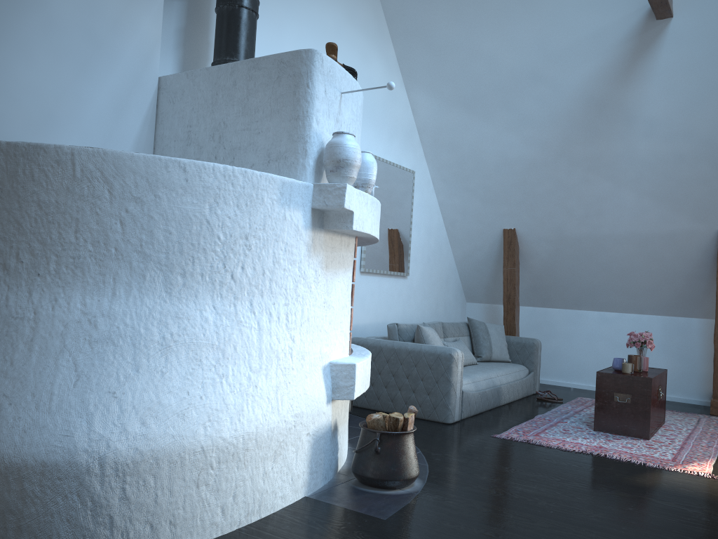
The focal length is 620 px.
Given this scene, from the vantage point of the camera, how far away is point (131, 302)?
2627 millimetres

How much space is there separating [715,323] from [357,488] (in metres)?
4.69

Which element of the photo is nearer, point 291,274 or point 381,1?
point 291,274

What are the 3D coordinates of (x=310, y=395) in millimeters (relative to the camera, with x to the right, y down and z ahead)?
(-249, 643, 3178)

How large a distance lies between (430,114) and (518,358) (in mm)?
2884

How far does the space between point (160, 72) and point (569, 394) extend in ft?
17.8

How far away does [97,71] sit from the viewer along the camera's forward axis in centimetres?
352

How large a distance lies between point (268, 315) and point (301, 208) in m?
0.58

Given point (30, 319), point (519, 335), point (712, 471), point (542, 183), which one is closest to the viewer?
point (30, 319)

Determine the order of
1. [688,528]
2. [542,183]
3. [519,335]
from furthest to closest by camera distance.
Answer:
[519,335]
[542,183]
[688,528]

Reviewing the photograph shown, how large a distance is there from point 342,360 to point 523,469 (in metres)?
1.38

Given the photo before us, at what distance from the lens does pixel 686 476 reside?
3.93 metres

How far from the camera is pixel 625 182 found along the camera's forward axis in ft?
20.8

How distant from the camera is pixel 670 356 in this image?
23.1 feet

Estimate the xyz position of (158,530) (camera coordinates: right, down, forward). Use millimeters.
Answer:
(-765, 992, 2367)

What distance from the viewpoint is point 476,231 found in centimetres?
761

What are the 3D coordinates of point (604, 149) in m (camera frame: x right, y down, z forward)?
(2.45, -1.20, 6.22)

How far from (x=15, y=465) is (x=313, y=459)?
1458 mm

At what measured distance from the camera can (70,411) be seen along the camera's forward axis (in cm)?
230

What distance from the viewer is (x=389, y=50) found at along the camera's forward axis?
21.4 feet

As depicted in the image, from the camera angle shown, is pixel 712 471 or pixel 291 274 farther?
pixel 712 471

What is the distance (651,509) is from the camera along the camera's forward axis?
10.7 feet
